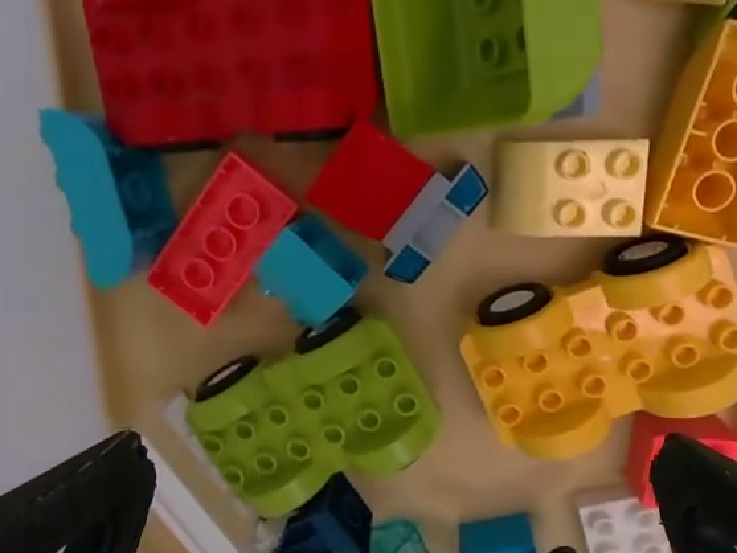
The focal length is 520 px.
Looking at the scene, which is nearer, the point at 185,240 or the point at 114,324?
the point at 185,240

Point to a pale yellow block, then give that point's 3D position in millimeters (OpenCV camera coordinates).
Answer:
(570,189), at (67, -29, 168)

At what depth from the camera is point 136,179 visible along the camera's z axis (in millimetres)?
192

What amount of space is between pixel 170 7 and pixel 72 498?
15.0cm

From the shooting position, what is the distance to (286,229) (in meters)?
0.175

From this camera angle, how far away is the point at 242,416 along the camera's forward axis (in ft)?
0.677

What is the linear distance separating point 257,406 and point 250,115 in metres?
0.108

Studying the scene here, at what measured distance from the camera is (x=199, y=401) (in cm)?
20.6

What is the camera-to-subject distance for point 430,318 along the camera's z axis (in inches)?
8.16

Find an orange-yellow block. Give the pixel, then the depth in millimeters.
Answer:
(731,138), 156 millimeters

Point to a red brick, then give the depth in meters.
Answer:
(222, 238), 0.200 meters

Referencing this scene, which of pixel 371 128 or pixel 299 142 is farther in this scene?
pixel 299 142

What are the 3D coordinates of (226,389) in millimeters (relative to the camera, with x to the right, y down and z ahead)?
(-54, 43, 201)

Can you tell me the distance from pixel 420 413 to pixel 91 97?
174mm

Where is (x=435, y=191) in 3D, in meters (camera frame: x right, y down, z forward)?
(0.024, -0.030, 0.178)

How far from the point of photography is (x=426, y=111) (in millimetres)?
172

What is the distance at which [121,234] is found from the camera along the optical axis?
0.183 m

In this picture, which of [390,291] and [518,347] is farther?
[390,291]

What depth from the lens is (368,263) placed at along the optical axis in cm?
20.4

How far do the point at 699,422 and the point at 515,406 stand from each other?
0.252 feet
